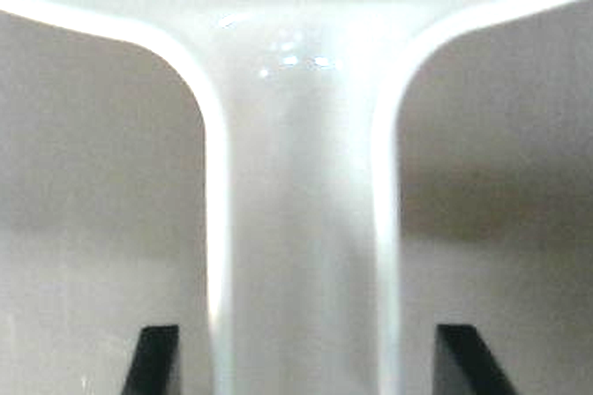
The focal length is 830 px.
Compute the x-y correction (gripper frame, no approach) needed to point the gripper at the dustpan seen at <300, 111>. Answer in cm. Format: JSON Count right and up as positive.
{"right_cm": -0.2, "up_cm": 5.0}
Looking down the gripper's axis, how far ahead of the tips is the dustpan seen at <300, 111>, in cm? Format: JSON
{"value_cm": 1.2}
